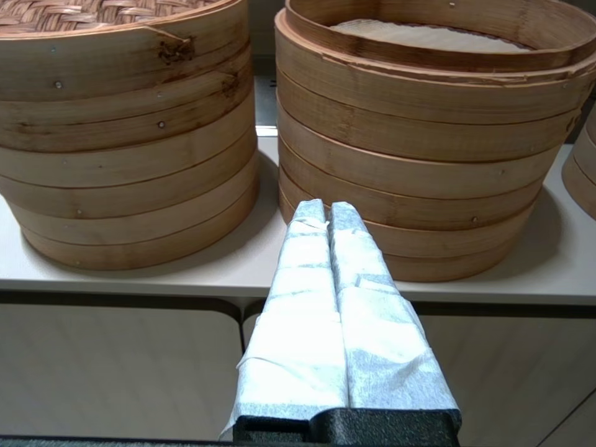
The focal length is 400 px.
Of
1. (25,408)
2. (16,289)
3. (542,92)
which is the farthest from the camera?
(25,408)

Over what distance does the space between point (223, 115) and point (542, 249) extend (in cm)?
32.5

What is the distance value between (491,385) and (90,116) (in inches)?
18.47

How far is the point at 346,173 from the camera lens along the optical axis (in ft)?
1.03

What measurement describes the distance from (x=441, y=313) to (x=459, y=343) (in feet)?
0.17

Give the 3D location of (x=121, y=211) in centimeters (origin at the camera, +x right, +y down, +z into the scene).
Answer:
(-14.0, -1.0, 31.8)

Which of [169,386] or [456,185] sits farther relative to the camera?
[169,386]

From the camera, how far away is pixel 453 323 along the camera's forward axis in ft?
1.24

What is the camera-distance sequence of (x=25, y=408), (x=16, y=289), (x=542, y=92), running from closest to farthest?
(x=542, y=92), (x=16, y=289), (x=25, y=408)

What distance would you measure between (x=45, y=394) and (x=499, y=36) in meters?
0.64

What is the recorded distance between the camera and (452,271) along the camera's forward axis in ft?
1.16

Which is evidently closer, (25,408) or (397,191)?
(397,191)

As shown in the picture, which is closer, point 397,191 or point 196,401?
point 397,191

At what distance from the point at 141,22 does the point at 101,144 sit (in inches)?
3.48

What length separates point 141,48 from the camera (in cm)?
25.3

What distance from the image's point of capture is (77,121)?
26.9 cm

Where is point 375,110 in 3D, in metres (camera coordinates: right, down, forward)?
(0.052, -0.077, 0.277)

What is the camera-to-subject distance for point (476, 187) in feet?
0.99

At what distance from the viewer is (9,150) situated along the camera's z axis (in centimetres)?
28.7

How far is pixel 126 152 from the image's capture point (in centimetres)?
29.1

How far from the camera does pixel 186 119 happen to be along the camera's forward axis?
0.30 metres

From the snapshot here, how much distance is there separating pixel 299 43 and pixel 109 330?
12.14 inches

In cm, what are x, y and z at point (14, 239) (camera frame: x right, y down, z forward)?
(-27.1, 1.6, 37.9)
